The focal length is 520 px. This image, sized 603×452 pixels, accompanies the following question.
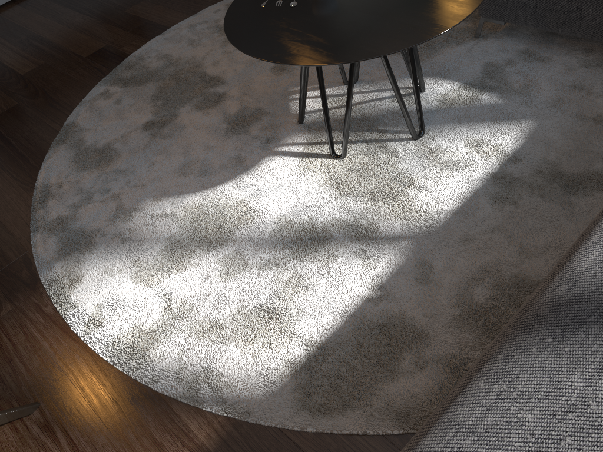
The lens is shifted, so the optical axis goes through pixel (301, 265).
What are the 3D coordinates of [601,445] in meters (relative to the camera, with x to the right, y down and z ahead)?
(0.41, 0.24, 0.71)

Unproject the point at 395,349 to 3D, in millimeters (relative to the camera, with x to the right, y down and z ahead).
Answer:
(242, 217, 1342)

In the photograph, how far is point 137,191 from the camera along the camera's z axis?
6.51 feet

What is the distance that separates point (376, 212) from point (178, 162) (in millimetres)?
854

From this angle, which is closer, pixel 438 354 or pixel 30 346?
pixel 438 354

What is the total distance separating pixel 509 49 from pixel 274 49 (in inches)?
44.2

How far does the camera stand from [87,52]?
293cm

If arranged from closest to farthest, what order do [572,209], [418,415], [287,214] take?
[418,415] < [572,209] < [287,214]

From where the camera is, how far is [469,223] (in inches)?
61.5

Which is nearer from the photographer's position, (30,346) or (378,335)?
(378,335)

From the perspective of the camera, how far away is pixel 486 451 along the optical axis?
740mm

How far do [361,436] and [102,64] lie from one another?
2.47 meters

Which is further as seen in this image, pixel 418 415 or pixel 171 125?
pixel 171 125

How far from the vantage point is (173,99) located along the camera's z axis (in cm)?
239

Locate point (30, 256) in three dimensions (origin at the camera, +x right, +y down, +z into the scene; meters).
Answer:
(-0.97, -0.03, 1.87)

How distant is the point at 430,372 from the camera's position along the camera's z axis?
1279 millimetres

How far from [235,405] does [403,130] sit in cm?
117

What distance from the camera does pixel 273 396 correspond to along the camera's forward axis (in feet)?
4.33

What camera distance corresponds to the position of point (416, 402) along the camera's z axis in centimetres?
124

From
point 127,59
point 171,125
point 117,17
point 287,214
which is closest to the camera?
point 287,214

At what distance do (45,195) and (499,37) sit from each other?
198cm

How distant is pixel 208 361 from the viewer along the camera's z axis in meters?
1.42

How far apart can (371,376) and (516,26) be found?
1752 millimetres
